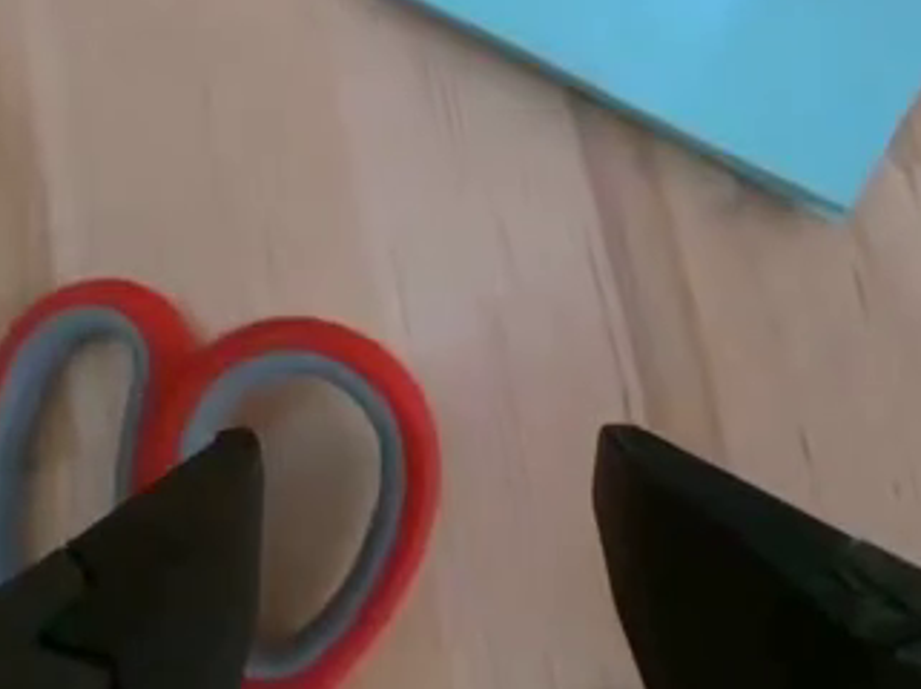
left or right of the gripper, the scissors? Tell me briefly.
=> Looks like left.
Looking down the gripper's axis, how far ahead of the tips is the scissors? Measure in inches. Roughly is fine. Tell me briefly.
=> The scissors is 1 inch ahead.
